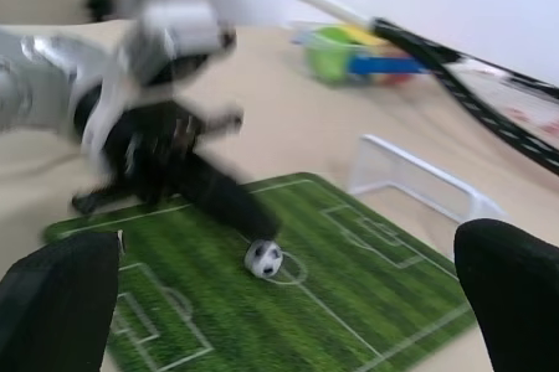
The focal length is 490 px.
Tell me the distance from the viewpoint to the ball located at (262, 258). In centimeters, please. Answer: Looks like 28.4 cm.
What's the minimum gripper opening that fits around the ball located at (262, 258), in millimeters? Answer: About 22 mm, judging by the image.
